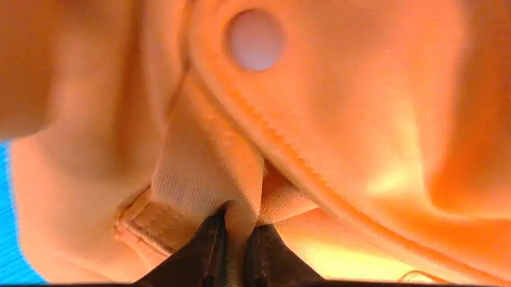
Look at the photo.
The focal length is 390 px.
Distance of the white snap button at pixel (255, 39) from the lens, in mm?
The white snap button at pixel (255, 39) lies at roughly 108 mm from the camera.

